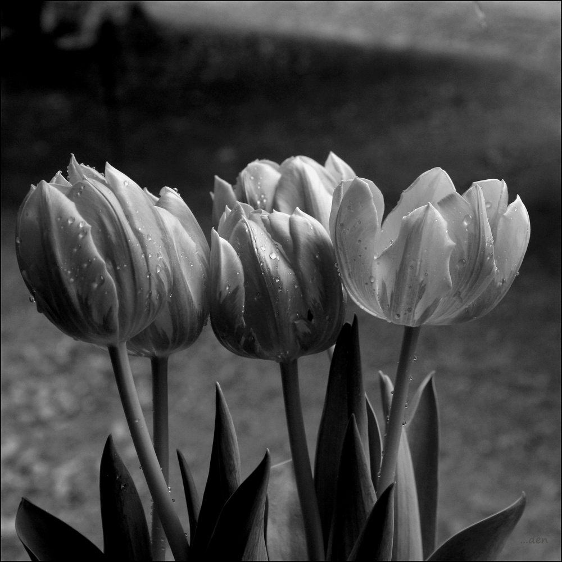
the petal at column 66, row 267 depth (from camera) ... 339 mm
true width of the tulip flower at column 278, row 312 ... 47 mm
length of the petal at column 66, row 267 ... 56 mm
the tulip at column 429, row 249 real width ... 67 mm
